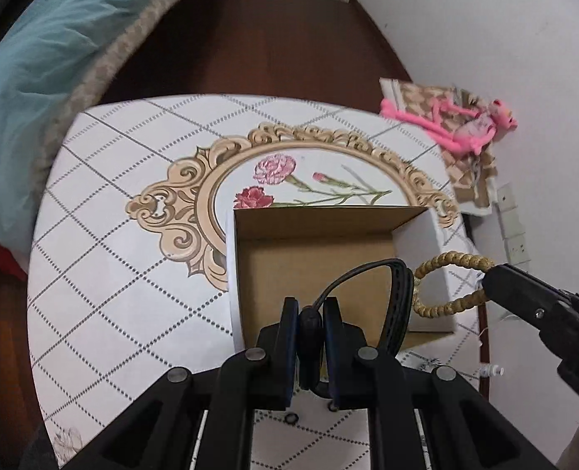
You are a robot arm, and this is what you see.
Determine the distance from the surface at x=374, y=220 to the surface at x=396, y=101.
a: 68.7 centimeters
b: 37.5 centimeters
a
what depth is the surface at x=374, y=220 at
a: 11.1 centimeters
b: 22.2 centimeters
b
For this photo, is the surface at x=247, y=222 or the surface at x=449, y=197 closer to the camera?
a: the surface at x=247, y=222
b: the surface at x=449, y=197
a
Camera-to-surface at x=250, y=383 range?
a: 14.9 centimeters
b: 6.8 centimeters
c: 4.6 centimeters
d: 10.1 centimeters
b
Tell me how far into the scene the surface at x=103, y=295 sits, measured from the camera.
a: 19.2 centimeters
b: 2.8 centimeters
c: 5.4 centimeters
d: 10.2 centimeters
a
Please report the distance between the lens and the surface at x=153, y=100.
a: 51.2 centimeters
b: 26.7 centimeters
b
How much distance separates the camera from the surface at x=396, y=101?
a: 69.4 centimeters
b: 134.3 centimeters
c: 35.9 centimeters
a
